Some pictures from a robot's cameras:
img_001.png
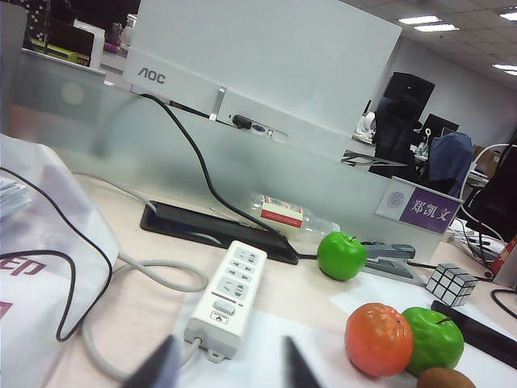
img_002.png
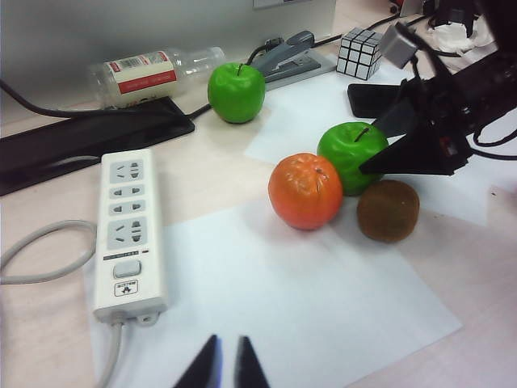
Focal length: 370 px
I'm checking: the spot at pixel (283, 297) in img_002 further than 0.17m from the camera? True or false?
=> True
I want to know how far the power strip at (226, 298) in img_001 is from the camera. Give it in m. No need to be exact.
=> 0.40m
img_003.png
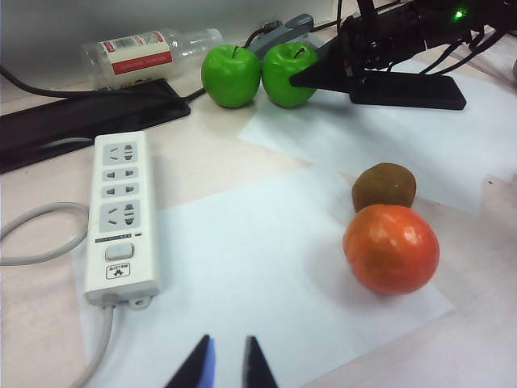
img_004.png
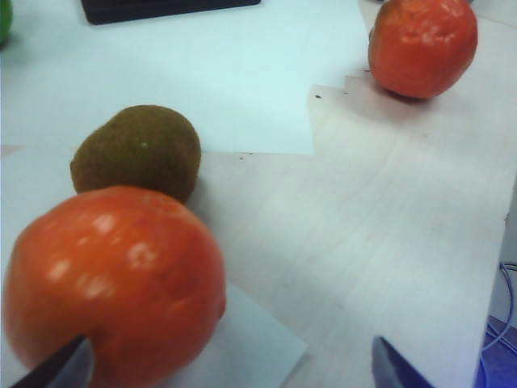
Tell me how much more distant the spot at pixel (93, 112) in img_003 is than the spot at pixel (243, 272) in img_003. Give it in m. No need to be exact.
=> 0.14m
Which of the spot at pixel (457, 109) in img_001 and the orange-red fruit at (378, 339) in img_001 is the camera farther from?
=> The spot at pixel (457, 109) in img_001
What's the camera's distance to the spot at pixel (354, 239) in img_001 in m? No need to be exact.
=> 0.63m
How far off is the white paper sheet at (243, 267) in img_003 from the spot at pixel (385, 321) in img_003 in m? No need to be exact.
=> 0.13m
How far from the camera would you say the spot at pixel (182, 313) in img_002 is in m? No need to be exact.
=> 0.33m
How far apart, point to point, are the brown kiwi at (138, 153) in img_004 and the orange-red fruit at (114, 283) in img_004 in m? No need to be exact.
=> 0.08m
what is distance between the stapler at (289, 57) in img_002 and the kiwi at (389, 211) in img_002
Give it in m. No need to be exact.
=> 0.35m
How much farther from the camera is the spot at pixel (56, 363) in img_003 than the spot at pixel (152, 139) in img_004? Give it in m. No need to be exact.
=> 0.10m
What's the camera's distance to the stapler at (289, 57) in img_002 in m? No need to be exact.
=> 0.60m
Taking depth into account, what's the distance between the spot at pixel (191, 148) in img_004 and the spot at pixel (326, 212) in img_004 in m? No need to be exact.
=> 0.09m
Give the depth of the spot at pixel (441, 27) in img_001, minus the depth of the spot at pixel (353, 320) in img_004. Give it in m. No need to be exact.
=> 5.31m
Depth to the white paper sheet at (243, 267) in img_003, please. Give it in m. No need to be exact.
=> 0.35m
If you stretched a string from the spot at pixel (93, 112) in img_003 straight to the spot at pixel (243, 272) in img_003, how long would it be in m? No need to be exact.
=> 0.30m
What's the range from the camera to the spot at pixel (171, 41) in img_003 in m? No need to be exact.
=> 0.52m
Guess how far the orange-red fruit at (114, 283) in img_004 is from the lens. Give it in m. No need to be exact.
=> 0.11m
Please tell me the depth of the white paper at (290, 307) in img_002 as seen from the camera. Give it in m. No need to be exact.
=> 0.33m
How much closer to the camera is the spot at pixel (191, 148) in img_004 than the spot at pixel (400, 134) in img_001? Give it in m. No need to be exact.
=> 2.17m
